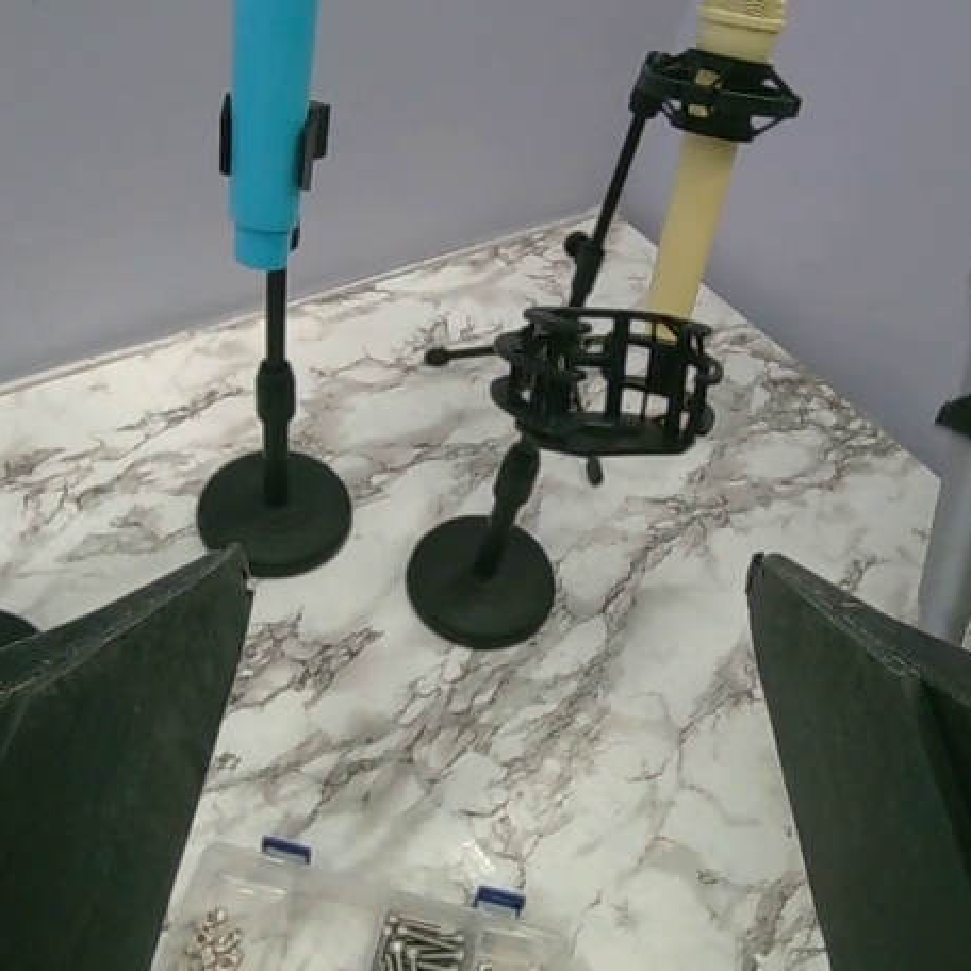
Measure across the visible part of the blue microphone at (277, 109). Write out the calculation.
True size ≈ 3.3 cm
Edge pixels: (230, 108), (307, 111)
Size in pixels = √((307 − 230)² + (111 − 108)²) = 77 px
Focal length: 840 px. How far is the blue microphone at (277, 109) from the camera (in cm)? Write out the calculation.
Distance = focal length × true size ÷ size in pixels = 840 × 3.3 ÷ 77 = 36.0 cm
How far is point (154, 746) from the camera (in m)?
0.11
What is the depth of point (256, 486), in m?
0.61
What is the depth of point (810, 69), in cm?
80.3
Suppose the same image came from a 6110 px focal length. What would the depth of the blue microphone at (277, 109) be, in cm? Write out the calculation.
Distance = focal length × true size ÷ size in pixels = 6110 × 3.3 ÷ 77 = 261.9 cm
